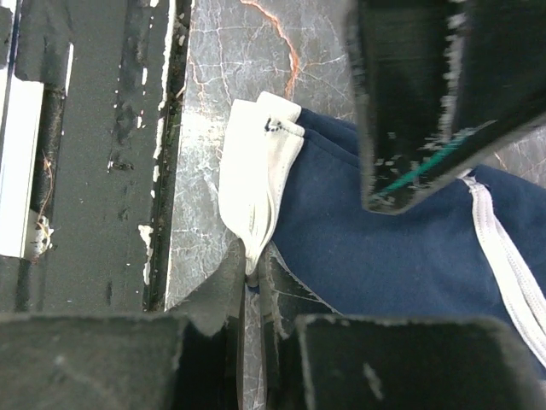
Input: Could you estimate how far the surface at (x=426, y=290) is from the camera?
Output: approximately 17.0 cm
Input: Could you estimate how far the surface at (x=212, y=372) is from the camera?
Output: approximately 5.1 cm
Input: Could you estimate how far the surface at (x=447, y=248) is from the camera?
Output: approximately 17.4 cm
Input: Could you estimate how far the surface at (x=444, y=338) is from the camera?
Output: approximately 3.4 cm
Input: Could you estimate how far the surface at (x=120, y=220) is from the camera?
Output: approximately 14.8 cm
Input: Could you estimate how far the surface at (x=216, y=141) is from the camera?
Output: approximately 15.9 cm
